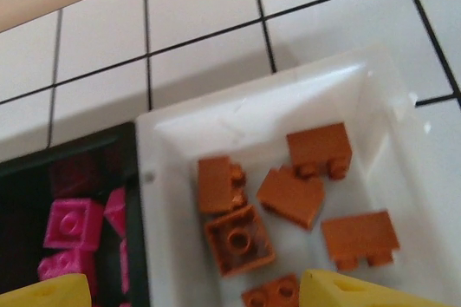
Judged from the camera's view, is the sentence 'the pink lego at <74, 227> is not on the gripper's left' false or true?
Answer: false
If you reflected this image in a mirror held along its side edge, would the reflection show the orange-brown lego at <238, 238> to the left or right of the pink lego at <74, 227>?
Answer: left
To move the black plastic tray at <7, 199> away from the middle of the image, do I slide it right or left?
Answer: left
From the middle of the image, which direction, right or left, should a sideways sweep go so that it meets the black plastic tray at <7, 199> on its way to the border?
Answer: left
